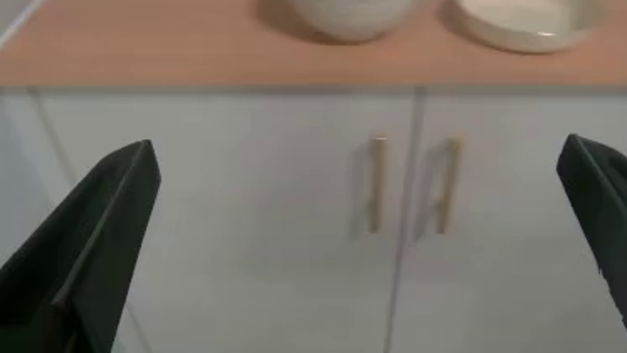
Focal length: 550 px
> camera to the spot at x=26, y=205 longer than camera to the cabinet doors seen at x=288, y=241?
no
> depth from camera for the spot at x=160, y=46
(in cm) A rough figure will do. Tell me briefly.
It's about 52 centimeters away.
> Check which of the spot at x=490, y=204 and the spot at x=407, y=101 is farther from the camera. Tell me briefly.
the spot at x=490, y=204
> i need the depth for the spot at x=210, y=207
(in cm) A rough figure will do. Tell me briefly.
62 centimeters.
